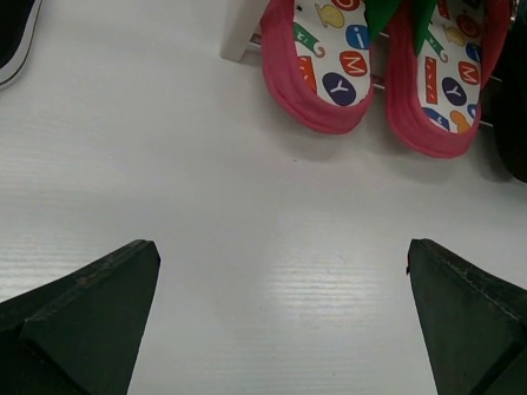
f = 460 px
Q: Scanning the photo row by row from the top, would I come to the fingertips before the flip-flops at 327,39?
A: no
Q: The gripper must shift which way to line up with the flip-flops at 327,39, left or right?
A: right
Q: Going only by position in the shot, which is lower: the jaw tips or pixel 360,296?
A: pixel 360,296
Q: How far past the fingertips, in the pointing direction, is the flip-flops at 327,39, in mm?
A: 220
